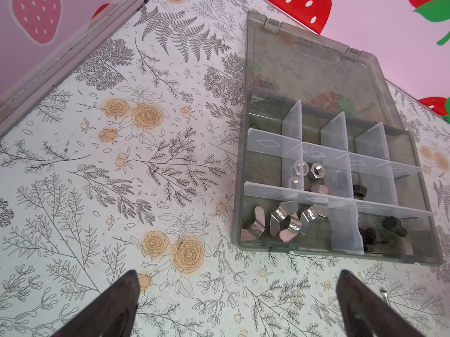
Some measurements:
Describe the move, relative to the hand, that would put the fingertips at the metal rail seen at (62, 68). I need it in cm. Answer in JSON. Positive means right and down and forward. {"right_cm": -24.0, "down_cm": -7.2, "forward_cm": 23.6}
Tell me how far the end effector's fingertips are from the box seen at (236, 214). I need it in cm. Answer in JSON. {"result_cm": 14.1}
